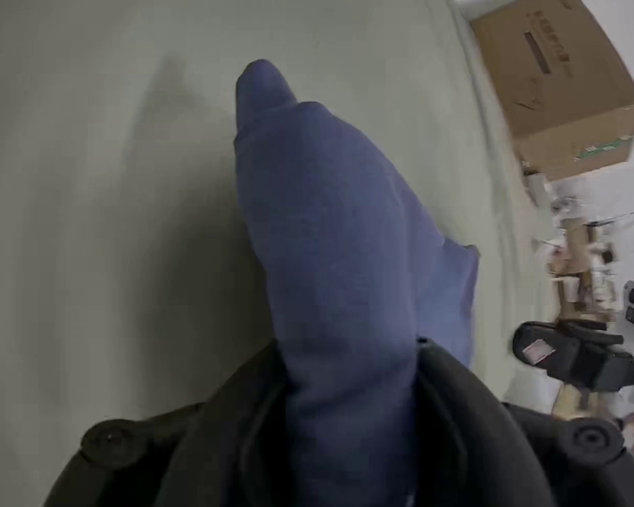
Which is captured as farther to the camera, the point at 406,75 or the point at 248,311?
the point at 406,75

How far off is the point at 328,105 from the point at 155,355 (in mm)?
163

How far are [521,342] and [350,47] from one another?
28.0 centimetres

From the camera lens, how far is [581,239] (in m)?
1.336

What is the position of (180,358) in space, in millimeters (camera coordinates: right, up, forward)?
(-50, -39, 98)

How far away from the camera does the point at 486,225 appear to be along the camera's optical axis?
0.348m

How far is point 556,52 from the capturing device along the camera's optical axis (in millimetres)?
586

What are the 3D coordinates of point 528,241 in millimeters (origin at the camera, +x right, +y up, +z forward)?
(524, 13, 605)

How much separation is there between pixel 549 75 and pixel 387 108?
0.916 m

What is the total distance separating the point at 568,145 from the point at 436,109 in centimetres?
85.4

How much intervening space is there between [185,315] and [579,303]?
2.055 m

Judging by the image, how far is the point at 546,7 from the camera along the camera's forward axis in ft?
1.882

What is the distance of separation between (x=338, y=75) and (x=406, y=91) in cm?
10.6

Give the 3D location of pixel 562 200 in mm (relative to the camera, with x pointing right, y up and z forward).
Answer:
(968, 175, 875)

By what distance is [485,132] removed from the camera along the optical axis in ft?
1.456

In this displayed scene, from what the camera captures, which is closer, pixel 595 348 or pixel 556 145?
pixel 595 348

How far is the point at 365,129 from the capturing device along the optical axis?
190mm

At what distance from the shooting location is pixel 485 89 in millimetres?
594

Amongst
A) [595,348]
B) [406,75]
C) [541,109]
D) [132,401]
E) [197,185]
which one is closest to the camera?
[132,401]

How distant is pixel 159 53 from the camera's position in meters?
0.097

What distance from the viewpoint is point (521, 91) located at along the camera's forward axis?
2.311 ft

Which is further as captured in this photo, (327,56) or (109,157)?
(327,56)

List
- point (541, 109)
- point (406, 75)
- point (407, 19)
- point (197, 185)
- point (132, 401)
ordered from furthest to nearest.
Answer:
point (541, 109), point (407, 19), point (406, 75), point (197, 185), point (132, 401)
